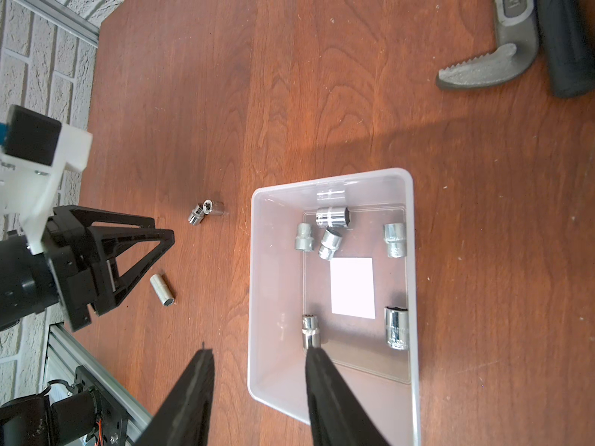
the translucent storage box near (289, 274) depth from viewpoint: 22.9 cm
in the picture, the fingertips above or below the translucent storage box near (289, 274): below
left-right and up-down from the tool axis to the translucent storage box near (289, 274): right 2.4 cm, then down 5.5 cm
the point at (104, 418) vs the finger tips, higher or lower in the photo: lower
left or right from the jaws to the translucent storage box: right
